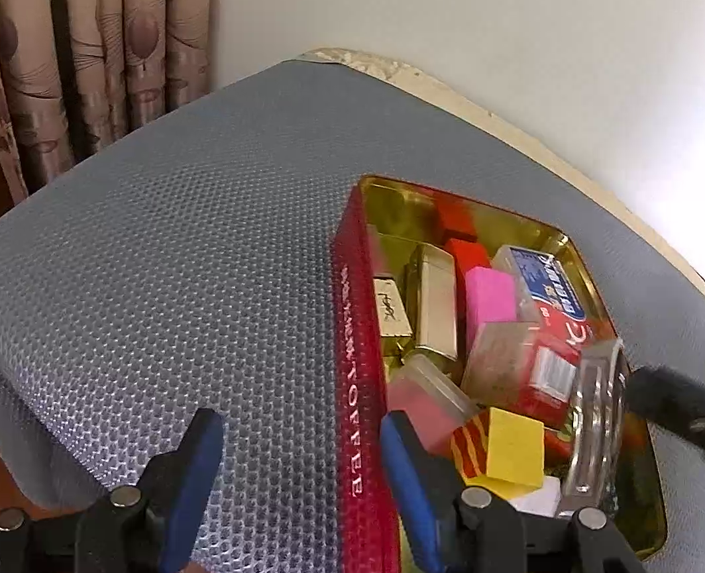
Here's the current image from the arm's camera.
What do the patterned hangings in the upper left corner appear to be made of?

Fabric

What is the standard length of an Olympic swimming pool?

50 metres

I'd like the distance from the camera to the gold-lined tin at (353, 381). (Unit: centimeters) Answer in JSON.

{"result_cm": 18.8}

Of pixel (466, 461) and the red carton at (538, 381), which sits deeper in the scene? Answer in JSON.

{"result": "red carton at (538, 381)"}

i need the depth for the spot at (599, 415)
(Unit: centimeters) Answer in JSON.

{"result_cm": 17.4}

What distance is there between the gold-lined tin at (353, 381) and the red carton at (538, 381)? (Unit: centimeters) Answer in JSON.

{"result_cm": 9.0}

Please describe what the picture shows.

The picture shows a red tin with a gold-coloured interior, filled with assorted small objects and resting on a grey textured surface, with parts of a gripper visible in the foreground.

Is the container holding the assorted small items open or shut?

The container is open.

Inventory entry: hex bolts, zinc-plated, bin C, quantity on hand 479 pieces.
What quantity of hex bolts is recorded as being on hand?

The recorded quantity on hand is 479 pieces.

